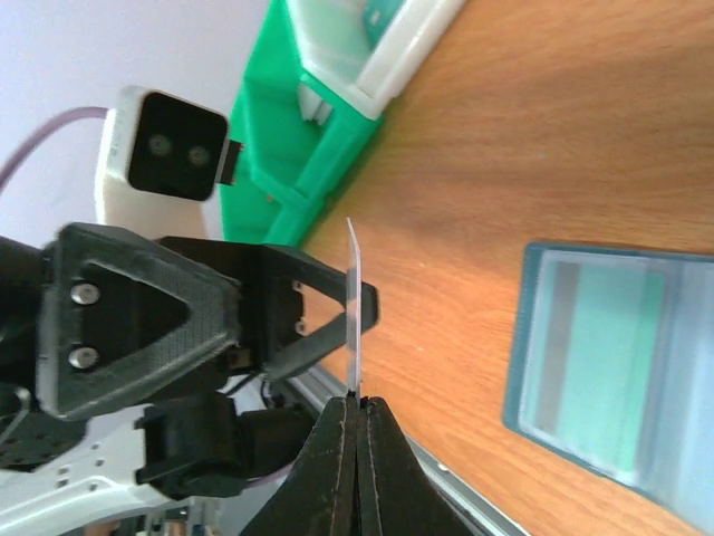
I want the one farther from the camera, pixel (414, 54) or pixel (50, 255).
pixel (414, 54)
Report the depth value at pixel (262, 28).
43.1 cm
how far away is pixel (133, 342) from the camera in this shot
15.1 cm
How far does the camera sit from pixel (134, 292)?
15.4 cm
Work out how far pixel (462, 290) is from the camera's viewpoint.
28.4 cm
